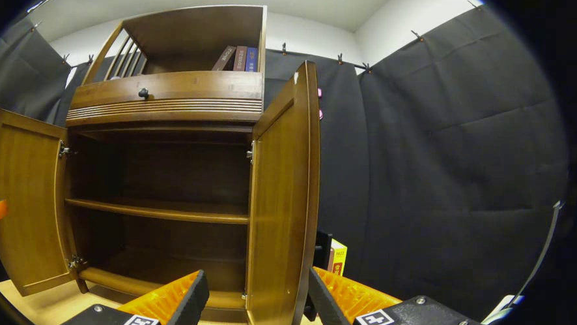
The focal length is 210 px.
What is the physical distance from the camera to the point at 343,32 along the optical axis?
2.027m

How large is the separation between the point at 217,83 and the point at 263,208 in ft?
1.197

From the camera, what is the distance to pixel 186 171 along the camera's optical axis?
0.769 metres

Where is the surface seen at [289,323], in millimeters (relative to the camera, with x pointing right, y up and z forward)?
(11, -191, 160)

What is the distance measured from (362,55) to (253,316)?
2.583 m

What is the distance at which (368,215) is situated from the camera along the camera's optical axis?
3.678 feet

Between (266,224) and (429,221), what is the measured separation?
2.746ft

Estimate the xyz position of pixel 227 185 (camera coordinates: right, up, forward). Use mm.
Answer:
(-239, -103, 794)

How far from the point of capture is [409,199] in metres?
0.895

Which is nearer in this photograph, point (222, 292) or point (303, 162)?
point (303, 162)

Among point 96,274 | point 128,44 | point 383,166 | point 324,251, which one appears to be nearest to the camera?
point 324,251

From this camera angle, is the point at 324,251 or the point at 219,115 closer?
the point at 324,251

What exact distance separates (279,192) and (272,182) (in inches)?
1.44

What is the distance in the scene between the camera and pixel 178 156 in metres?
0.769

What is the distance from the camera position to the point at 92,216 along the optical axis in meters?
0.467

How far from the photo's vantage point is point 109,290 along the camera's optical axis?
0.377 metres

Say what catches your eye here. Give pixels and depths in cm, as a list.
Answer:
- dark knob (143, 93): 39.9 cm

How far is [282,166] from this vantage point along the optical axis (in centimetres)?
25.1
